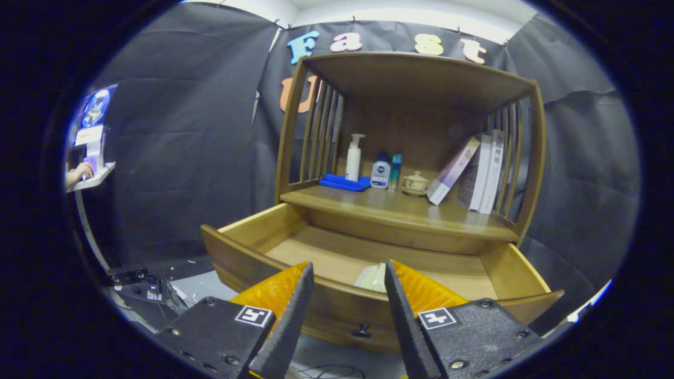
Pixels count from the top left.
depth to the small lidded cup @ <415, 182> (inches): 22
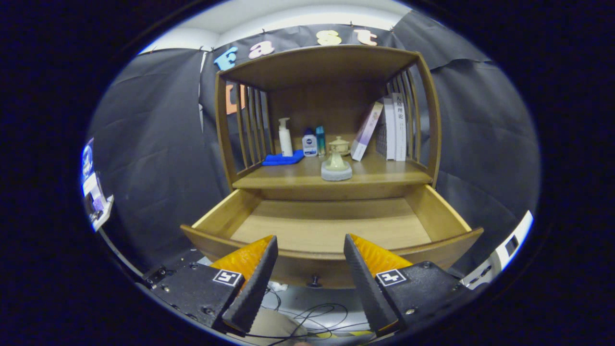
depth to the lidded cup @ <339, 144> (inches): 23
